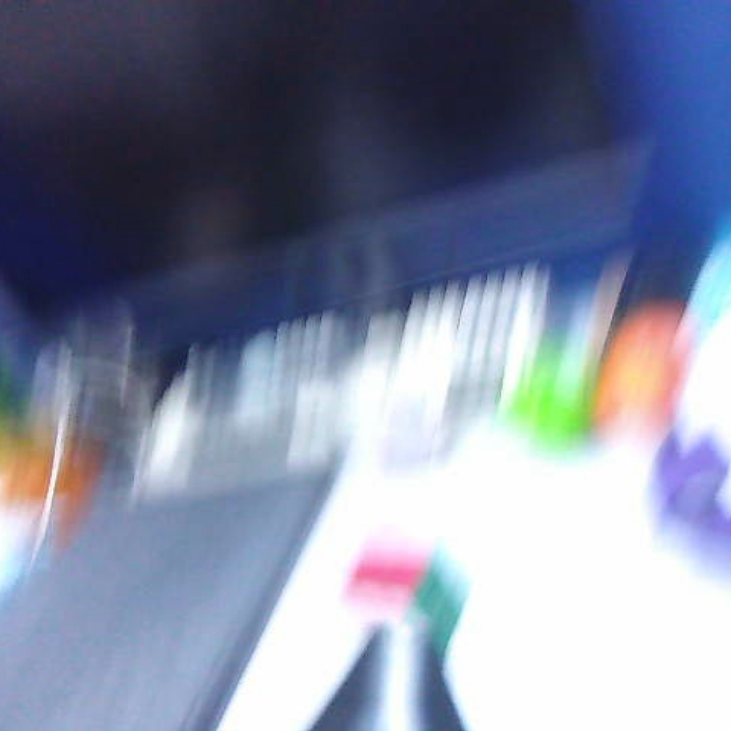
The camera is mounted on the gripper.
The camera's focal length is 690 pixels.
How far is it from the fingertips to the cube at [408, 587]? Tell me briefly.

approx 32.7 cm

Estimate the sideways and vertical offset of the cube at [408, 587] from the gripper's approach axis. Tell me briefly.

Go 2.9 cm to the left and 24.4 cm down.

